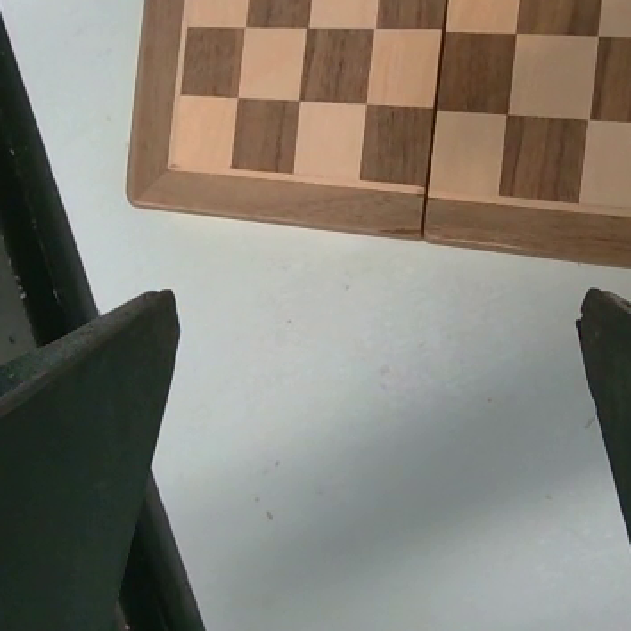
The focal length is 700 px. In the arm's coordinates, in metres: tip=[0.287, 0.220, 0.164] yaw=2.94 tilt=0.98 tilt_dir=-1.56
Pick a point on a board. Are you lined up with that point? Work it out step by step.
Board: pixel (494, 22)
Going straight down, the gripper lands at: (486, 285)
Error right in the image ≈ 0.010 m
Error up in the image ≈ 0.100 m
Image right, in the arm's axes = (cos(yaw), sin(yaw)) = (cos(2.94), sin(2.94)) = (-0.980, 0.200)
Image up, in the arm's axes = (-sin(yaw), cos(yaw)) = (-0.200, -0.980)
Move = error right × image right + error up × image up = 0.010 × (-0.980, 0.200) + 0.100 × (-0.200, -0.980) = (-0.030, -0.096) m
Goal = tip + move = (0.287, 0.220) + (-0.030, -0.096) = (0.257, 0.124) m
Length of the move = √((-0.030)² + (-0.096)²) = 0.101 m
Lined up (within 0.02 m)? 0.101 ≥ 0.02, so no
